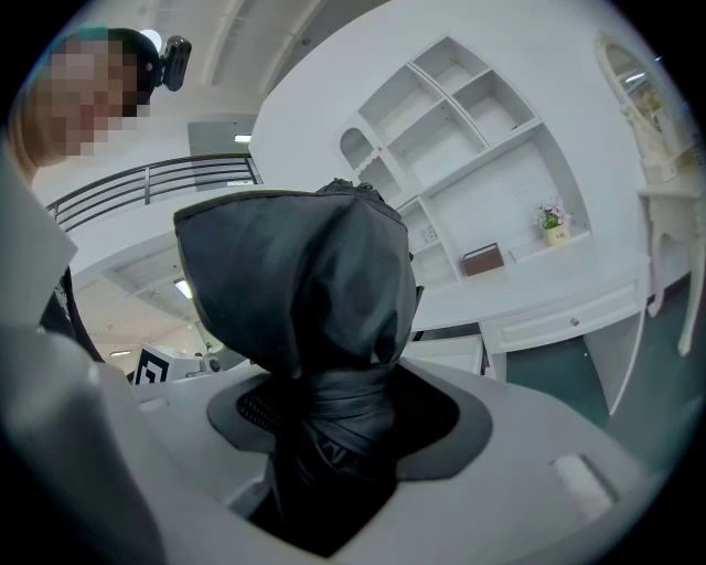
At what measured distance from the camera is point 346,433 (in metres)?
0.072

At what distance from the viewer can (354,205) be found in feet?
0.240

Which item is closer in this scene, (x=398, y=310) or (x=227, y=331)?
(x=227, y=331)

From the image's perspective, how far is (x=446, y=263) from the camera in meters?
0.990

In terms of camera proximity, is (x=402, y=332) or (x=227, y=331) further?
(x=402, y=332)

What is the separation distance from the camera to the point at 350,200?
73 millimetres

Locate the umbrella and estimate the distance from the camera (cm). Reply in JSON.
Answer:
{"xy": [308, 320], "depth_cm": 7.3}

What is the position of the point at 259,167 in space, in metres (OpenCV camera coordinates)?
(-1.333, -1.631, 1.978)

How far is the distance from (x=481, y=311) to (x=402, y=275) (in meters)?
0.560

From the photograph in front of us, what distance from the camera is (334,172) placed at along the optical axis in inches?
49.74

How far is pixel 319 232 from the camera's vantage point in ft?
0.221

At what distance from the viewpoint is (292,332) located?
0.224ft

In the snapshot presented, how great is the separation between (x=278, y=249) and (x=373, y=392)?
0.284ft

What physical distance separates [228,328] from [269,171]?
8.317 ft

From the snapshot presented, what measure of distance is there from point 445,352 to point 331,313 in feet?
2.509

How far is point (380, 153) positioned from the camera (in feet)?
2.495

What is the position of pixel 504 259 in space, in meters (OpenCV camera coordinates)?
(0.794, -0.101, 0.684)
